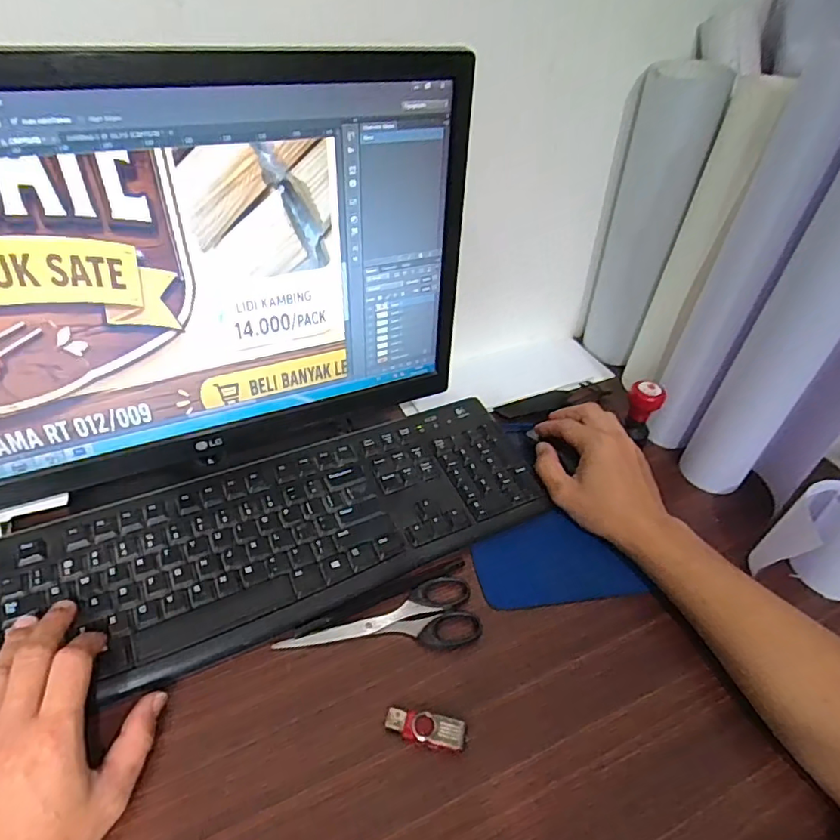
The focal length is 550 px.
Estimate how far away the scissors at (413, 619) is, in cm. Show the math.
Edges: (276, 643), (475, 642)
Actual size across the line of sight ≈ 15.1 cm
Size in pixels = √((475 − 276)² + (643 − 642)²) = 199 px
Distance from the camera = focal length × actual size ÷ size in pixels = 550 × 15.1 ÷ 199 = 41.7 cm
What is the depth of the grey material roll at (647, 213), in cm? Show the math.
Edges: (695, 59), (587, 351)
Actual size across the line of sight ≈ 34.7 cm
Size in pixels = √((695 − 587)² + (351 − 59)²) = 311 px
Distance from the camera = focal length × actual size ÷ size in pixels = 550 × 34.7 ÷ 311 = 61.4 cm
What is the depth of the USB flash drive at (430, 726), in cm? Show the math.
Edges: (384, 719), (466, 739)
Actual size across the line of sight ≈ 5.6 cm
Size in pixels = √((466 − 384)² + (739 − 719)²) = 84 px
Distance from the camera = focal length × actual size ÷ size in pixels = 550 × 5.6 ÷ 84 = 36.7 cm
